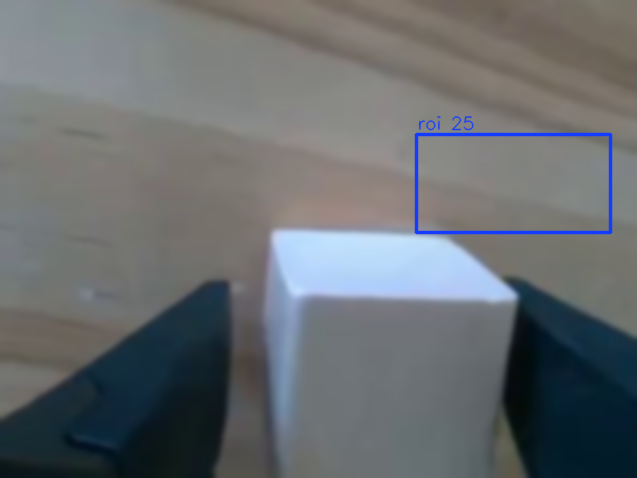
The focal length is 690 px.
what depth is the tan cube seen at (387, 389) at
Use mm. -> 88
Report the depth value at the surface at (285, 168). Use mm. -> 110
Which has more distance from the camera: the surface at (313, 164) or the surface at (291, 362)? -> surface at (313, 164)
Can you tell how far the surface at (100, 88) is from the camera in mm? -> 102
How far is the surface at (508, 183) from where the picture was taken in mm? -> 116
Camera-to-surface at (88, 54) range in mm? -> 101
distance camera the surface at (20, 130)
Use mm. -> 102
